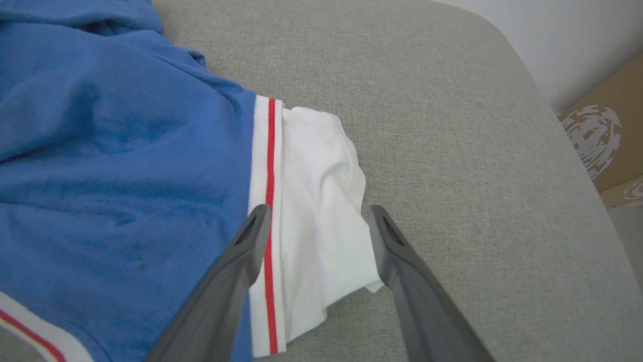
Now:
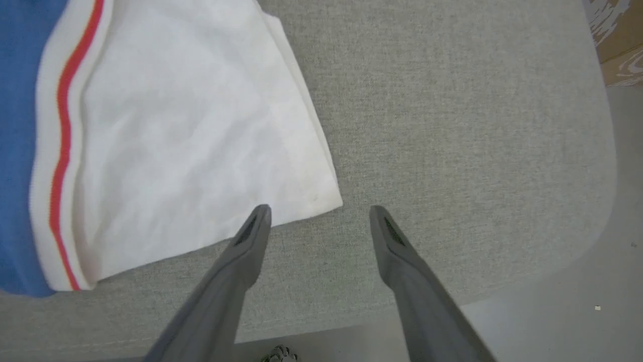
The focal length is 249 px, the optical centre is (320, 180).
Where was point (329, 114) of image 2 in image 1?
hidden
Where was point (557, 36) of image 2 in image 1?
[566, 193]
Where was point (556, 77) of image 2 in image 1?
[571, 226]
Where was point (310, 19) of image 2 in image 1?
[389, 185]
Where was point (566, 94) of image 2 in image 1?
[583, 240]
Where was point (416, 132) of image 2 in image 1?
[470, 272]
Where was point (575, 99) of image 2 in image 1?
[590, 243]
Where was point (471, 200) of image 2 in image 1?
[520, 333]
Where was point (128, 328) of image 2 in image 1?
out of view
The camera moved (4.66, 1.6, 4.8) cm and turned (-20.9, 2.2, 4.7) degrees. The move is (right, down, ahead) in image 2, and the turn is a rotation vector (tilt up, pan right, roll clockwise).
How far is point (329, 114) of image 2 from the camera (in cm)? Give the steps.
Match in image 1: hidden, so can't triangulate
Estimated depth ≈ 12.6 cm
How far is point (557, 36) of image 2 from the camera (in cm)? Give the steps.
Match in image 1: (566, 193)
Lens distortion: too large to triangulate
Estimated depth ≈ 16.5 cm
